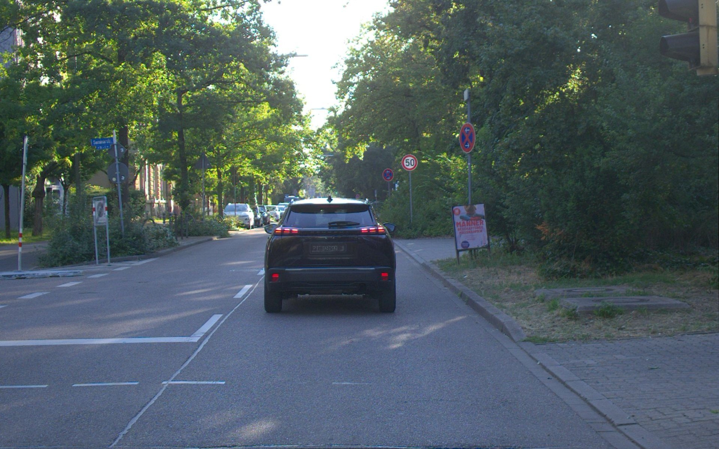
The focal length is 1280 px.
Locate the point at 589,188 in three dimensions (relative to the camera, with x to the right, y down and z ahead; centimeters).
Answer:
(358, -48, 1969)

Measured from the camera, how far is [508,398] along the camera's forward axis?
10043 millimetres

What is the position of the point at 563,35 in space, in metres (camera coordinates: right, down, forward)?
(3.18, -2.83, 19.78)

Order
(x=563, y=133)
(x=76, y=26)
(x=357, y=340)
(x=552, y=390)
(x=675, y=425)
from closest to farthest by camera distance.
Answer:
(x=675, y=425)
(x=552, y=390)
(x=357, y=340)
(x=563, y=133)
(x=76, y=26)

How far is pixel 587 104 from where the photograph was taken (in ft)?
68.1

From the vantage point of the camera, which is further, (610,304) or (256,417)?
(610,304)

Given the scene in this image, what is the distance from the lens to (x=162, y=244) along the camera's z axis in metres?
36.2

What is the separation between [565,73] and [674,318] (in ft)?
21.1

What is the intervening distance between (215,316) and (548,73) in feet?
22.5

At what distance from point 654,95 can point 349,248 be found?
192 inches

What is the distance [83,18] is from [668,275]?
70.8 feet

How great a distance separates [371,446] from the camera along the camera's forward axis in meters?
8.11

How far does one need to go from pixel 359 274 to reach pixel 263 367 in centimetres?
454

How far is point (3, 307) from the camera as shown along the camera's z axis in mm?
19365

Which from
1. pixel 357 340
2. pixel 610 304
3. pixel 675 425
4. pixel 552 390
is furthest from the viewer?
pixel 610 304

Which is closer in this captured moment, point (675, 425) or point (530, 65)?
point (675, 425)

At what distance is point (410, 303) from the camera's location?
19.1m

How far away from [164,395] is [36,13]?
3004cm

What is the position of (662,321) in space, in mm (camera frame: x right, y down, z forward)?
(3475, 1146, 14603)

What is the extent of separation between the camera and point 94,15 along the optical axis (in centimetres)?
3637

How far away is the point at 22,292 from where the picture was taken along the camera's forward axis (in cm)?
2282

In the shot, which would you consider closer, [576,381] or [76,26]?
[576,381]

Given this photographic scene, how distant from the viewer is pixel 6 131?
42.6 metres
